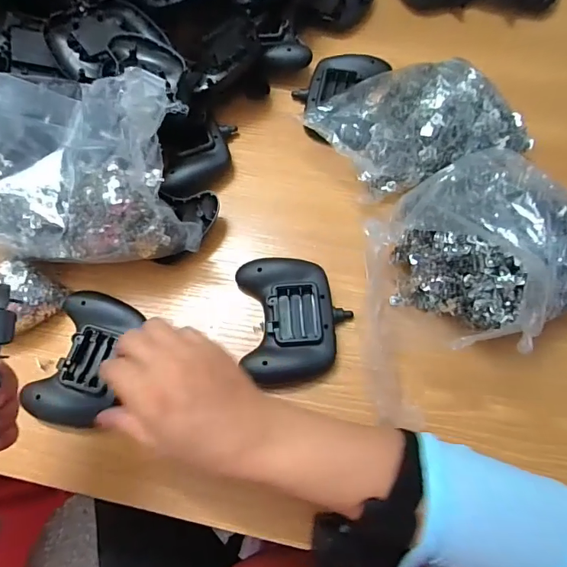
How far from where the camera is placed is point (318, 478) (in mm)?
273

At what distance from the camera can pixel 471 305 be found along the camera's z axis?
14.69 inches

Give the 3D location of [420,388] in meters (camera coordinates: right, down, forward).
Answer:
(0.123, 0.095, 0.385)

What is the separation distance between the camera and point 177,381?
0.887 ft

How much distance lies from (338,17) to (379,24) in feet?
0.173

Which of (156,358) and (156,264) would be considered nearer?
(156,358)

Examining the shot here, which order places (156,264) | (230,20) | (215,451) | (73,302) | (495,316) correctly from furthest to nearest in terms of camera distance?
1. (230,20)
2. (156,264)
3. (73,302)
4. (495,316)
5. (215,451)

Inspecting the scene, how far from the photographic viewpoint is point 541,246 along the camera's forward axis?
0.340 meters

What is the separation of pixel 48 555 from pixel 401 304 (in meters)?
1.077

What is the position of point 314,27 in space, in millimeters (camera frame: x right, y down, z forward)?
(39, -320, 547)

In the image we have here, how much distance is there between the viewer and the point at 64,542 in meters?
1.004

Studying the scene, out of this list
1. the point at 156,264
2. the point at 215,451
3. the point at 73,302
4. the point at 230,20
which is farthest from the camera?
the point at 230,20

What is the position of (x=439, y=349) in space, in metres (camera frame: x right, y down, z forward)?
(0.141, 0.060, 0.390)

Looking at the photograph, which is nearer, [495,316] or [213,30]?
[495,316]

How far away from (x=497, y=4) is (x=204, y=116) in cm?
39.2

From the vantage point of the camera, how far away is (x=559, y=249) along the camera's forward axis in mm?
344

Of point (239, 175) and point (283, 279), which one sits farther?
point (239, 175)

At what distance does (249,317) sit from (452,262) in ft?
0.630

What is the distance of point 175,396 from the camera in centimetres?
26.5

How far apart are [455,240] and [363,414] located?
0.171 metres

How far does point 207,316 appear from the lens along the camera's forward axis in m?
0.418

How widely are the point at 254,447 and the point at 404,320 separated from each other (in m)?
0.195

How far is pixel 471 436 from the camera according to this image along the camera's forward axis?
1.241ft
